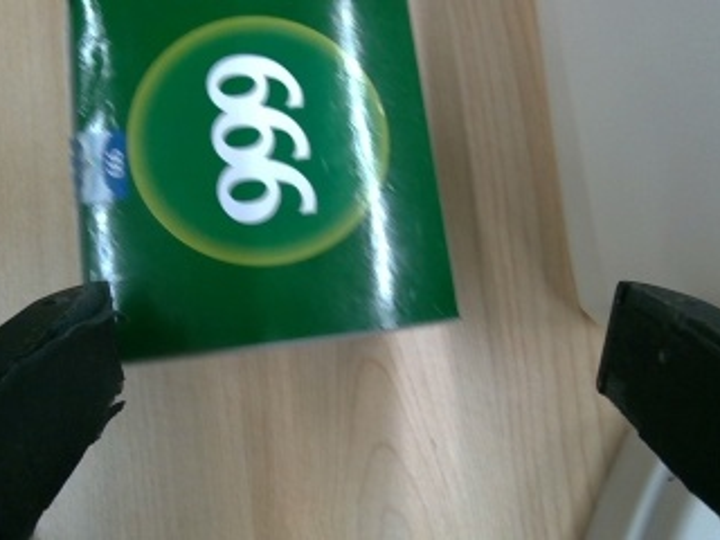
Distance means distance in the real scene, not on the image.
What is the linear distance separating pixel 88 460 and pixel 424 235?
13.4 centimetres

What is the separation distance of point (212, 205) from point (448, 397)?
116 millimetres

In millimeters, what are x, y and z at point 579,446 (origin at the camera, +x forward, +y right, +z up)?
(182, 78, -63)

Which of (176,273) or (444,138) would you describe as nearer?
(176,273)

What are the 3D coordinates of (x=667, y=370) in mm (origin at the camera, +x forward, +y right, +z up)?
(78, 47, -15)

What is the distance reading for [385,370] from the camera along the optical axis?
174 millimetres

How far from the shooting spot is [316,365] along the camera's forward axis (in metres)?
0.17

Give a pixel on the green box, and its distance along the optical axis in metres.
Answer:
(253, 169), 0.099 metres

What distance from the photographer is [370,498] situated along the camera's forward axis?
167mm

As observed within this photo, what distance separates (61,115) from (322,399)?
0.451 feet

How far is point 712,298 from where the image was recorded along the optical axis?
0.426ft

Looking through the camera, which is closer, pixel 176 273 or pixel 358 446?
pixel 176 273

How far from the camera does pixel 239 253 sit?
0.319 feet

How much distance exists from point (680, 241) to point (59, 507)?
0.20 meters

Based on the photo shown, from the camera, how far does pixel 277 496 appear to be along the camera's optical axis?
16.2 centimetres

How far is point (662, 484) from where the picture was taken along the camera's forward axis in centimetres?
18.6

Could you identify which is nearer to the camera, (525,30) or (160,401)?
(160,401)

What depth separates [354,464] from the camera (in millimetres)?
168
